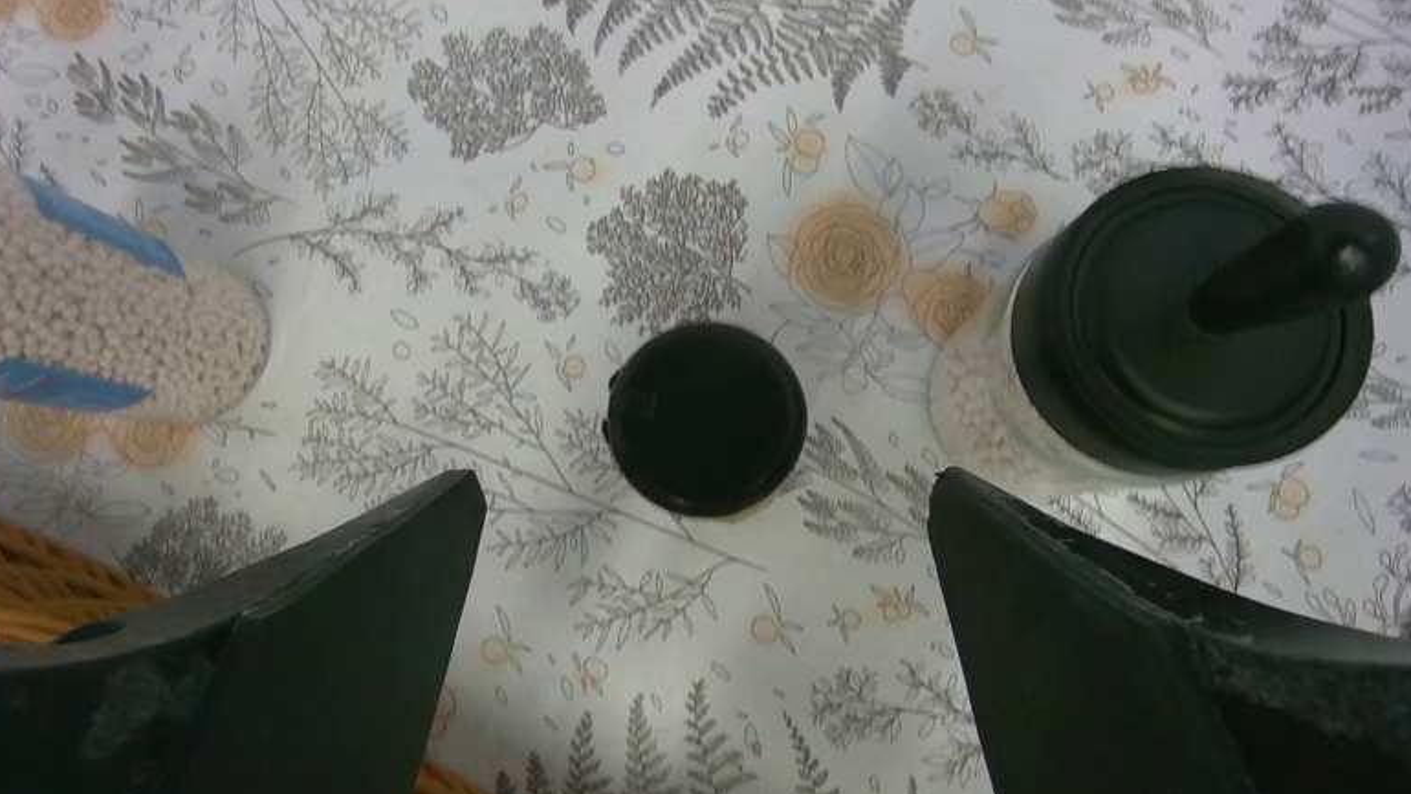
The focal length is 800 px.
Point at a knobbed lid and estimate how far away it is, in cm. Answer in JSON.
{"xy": [1192, 318], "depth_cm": 15.0}
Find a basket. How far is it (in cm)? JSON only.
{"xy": [15, 587], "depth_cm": 21.9}
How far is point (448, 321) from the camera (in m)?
0.279
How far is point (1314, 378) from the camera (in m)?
0.148
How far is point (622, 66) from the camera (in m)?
0.292
